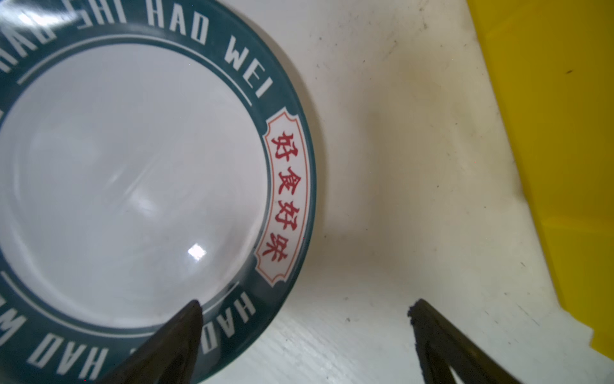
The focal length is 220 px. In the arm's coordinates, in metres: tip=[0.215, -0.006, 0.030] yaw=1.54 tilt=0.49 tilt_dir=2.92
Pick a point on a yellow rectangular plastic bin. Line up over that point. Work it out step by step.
Yellow rectangular plastic bin: pixel (547, 43)
Where the gripper would land: (301, 286)
Error right in the picture ≈ 0.108 m
Error up in the picture ≈ 0.110 m
Picture right, in the arm's axes = (cos(yaw), sin(yaw)) = (cos(1.54), sin(1.54)) = (0.031, 1.000)
Picture up, in the arm's axes = (-sin(yaw), cos(yaw)) = (-1.000, 0.031)
Move = error right × picture right + error up × picture up = 0.108 × (0.031, 1.000) + 0.110 × (-1.000, 0.031) = (-0.107, 0.111) m
Target = tip + move = (0.215, -0.006) + (-0.107, 0.111) = (0.108, 0.105) m
Distance to move = √((-0.107)² + 0.111²) = 0.154 m
Lined up before the move (within 0.02 m)? 0.154 ≥ 0.02, so no
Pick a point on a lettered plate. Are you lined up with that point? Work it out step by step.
Lettered plate: pixel (158, 167)
Where the gripper would land: (301, 286)
Error right in the picture ≈ -0.075 m
Error up in the picture ≈ 0.061 m
Picture right, in the arm's axes = (cos(yaw), sin(yaw)) = (cos(1.54), sin(1.54)) = (0.031, 1.000)
Picture up, in the arm's axes = (-sin(yaw), cos(yaw)) = (-1.000, 0.031)
Move = error right × picture right + error up × picture up = -0.075 × (0.031, 1.000) + 0.061 × (-1.000, 0.031) = (-0.063, -0.073) m
Target = tip + move = (0.215, -0.006) + (-0.063, -0.073) = (0.152, -0.079) m
Distance to move = √((-0.063)² + (-0.073)²) = 0.096 m
Lined up (within 0.02 m)? 0.096 ≥ 0.02, so no
